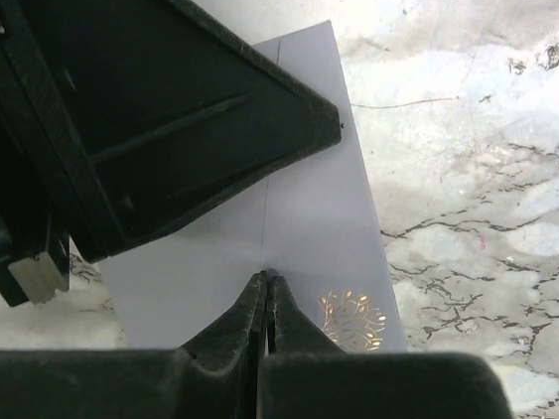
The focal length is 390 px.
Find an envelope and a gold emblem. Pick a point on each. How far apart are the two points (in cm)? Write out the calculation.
Envelope: at (314, 212), depth ≈ 14.5 cm
Gold emblem: at (351, 320), depth ≈ 15.6 cm
Difference across the image ≈ 4.5 cm
Depth difference = 15.6 - 14.5 = 1.1 cm
Distance = √(difference across the image² + depth difference²) = √(4.5² + 1.1²) = 4.6 cm
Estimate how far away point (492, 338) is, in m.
0.154
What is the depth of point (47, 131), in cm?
7.5
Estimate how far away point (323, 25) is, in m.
0.131
